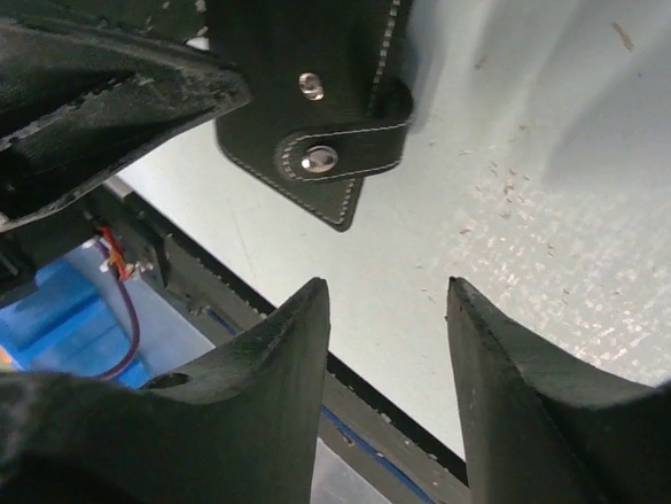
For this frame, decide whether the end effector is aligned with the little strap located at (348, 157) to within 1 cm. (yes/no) No.
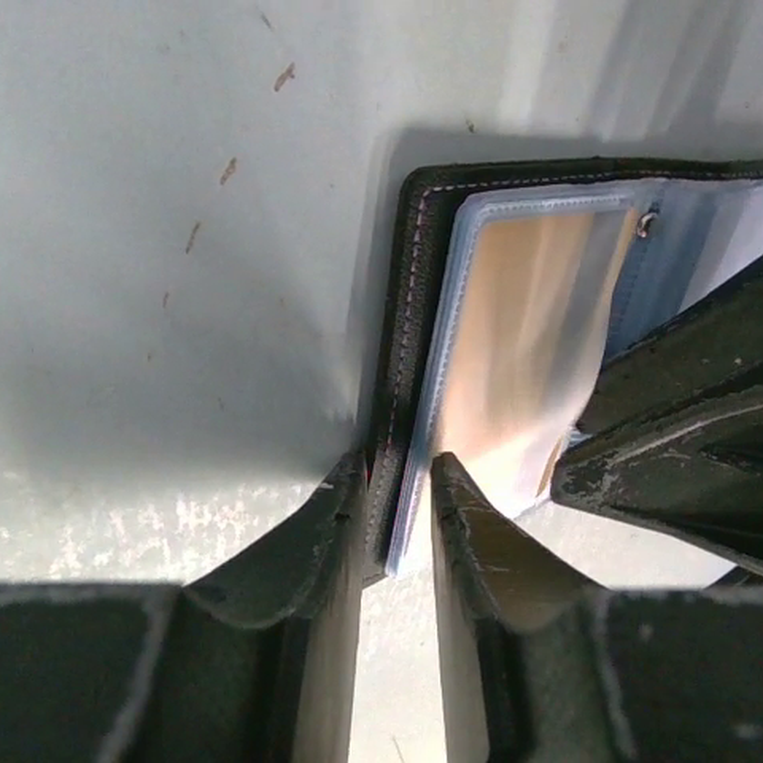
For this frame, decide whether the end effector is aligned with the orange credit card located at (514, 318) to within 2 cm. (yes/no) No.
